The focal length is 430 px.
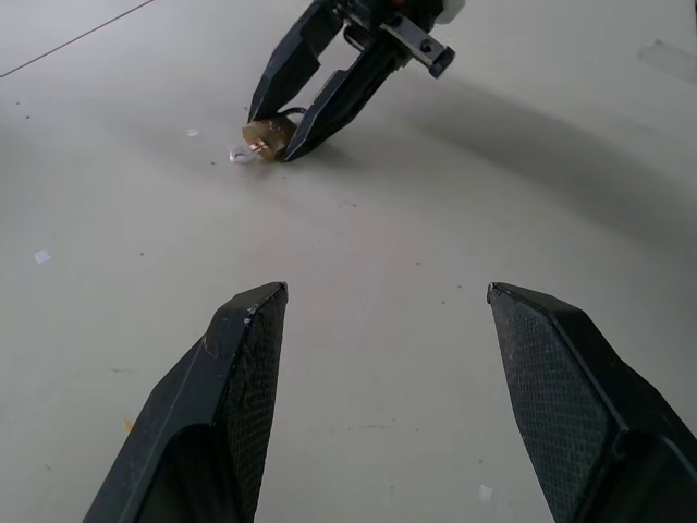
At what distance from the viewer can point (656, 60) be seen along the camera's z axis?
14.72 inches

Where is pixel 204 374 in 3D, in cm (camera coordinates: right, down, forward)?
(-2.2, 1.7, 6.5)

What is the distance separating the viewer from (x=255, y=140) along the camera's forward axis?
23.2 centimetres

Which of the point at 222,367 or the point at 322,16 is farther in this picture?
the point at 322,16

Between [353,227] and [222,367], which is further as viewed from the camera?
[353,227]

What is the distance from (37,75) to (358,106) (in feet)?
0.62

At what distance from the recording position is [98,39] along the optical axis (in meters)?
0.27

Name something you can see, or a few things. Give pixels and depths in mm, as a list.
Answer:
- padlock (267, 136): 232 mm

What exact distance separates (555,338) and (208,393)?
0.185 ft

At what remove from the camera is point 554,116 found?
0.966ft

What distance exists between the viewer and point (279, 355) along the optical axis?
0.303ft

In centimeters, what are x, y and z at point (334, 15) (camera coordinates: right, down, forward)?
(-0.8, -13.6, 23.3)

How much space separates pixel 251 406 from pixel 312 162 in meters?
0.18

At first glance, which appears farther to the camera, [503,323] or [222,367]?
[503,323]

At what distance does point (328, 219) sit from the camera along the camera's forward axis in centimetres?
21.4

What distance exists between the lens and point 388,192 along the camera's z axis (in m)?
0.23

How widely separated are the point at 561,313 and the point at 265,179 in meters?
0.17

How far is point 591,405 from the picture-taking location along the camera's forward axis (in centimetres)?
6.2
